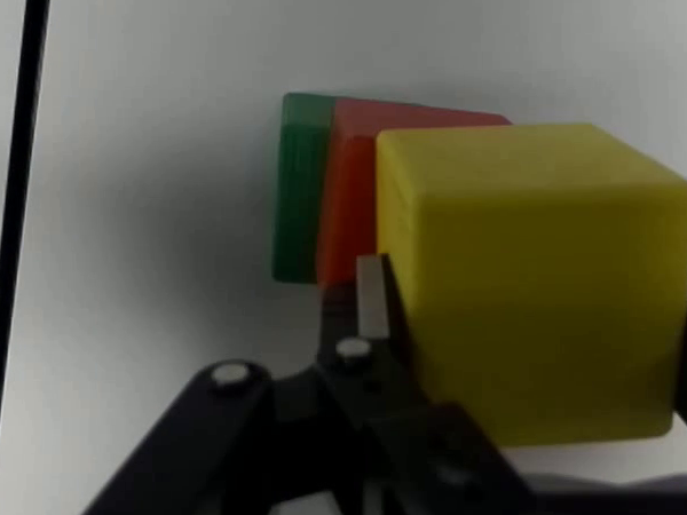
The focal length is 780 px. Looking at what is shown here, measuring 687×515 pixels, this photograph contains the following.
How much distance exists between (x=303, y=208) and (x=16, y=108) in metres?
0.112

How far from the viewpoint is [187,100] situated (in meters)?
0.266

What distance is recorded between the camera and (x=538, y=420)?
0.149m

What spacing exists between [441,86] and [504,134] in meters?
0.099

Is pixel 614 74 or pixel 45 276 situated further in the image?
pixel 45 276

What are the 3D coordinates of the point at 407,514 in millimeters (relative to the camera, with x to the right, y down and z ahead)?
(7, 29, 92)

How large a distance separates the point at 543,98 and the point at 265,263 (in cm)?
11.6

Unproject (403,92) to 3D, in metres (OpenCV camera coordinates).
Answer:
(0.021, -0.057, 0.267)

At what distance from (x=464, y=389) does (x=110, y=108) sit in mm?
174

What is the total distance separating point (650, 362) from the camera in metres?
0.146

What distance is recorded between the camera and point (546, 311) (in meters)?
0.140

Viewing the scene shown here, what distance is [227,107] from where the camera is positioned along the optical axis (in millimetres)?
267

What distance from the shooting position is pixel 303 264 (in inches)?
9.31

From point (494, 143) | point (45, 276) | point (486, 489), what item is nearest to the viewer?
point (486, 489)

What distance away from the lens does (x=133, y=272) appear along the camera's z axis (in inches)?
11.43

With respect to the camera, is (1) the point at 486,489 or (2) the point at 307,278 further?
(2) the point at 307,278

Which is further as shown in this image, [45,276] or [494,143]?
[45,276]

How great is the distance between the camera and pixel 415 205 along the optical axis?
0.133m

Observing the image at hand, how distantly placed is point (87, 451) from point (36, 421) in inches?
0.92

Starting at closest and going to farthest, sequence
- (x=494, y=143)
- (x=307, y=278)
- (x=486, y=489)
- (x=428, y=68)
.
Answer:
(x=486, y=489)
(x=494, y=143)
(x=307, y=278)
(x=428, y=68)

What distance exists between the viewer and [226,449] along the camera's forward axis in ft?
0.341

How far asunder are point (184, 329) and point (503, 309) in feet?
0.603

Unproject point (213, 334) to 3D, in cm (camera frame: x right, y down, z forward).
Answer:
(-4.9, 2.9, 30.2)
